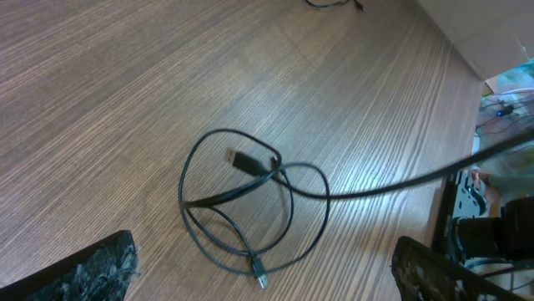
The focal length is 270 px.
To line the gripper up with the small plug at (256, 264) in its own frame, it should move 0.01m left and 0.18m down.
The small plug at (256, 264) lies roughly 0.23m from the fingertips.
